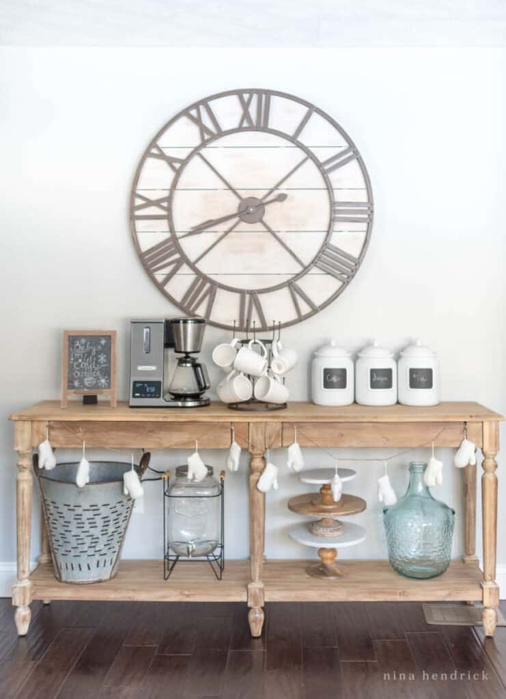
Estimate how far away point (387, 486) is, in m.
2.494
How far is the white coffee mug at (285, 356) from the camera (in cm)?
258.4
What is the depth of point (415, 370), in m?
2.674
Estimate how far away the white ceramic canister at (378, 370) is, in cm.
268.8
